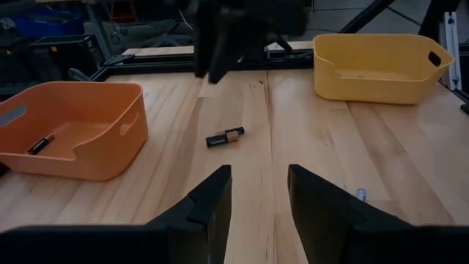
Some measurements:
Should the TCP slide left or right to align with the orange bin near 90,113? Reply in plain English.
The lateral correction needed for the orange bin near 90,113 is to the left.
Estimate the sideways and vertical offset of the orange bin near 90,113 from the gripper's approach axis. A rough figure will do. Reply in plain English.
To center the orange bin near 90,113 on the tool axis, the gripper moves 10 in left and 2 in down.
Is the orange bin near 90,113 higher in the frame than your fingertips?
Yes.
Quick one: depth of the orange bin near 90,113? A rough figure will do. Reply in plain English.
As far as I can tell, the orange bin near 90,113 is 16 in from the camera.
